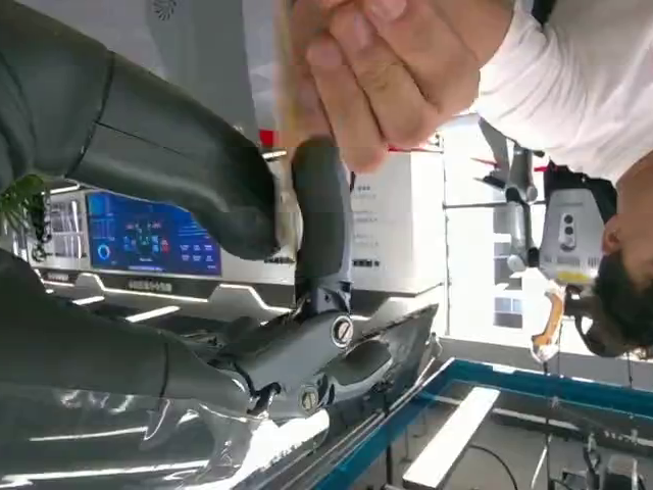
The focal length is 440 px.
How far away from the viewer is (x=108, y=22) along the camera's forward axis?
7.862ft

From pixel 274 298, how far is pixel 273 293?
3.21 inches

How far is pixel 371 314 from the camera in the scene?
19.365 ft

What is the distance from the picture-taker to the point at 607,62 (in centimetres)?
59.2

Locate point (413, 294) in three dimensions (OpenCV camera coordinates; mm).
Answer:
(1075, 619, 5590)

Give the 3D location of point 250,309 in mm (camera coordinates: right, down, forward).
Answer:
(-1244, 1052, 7096)

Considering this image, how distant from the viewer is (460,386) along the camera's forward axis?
13.669 feet

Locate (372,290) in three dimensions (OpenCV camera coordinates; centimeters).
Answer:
(59.6, 59.8, 585.7)

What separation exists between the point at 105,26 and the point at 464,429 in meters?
3.414

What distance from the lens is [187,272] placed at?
7691 mm

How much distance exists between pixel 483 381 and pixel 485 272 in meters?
2.492

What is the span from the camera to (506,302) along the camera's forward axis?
615.1 cm

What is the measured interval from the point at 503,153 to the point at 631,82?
291.2cm

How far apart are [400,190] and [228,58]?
449.7 cm

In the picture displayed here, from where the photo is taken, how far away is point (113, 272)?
8604mm

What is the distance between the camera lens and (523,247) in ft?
6.380

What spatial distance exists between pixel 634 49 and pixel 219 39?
0.955m

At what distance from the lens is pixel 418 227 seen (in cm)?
560.5
